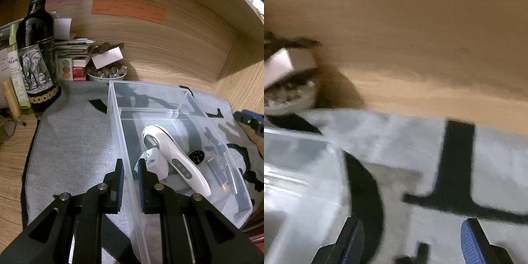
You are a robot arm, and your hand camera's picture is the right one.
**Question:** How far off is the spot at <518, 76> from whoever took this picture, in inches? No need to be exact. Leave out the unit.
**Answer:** 13

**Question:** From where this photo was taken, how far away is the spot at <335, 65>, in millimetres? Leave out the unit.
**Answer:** 393

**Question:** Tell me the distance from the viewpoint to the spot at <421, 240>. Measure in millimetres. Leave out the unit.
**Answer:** 221

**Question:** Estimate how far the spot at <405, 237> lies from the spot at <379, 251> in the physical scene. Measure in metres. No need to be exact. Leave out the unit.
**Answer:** 0.03

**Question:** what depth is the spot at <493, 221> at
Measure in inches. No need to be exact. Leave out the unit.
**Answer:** 9

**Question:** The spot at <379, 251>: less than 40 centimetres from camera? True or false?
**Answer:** true

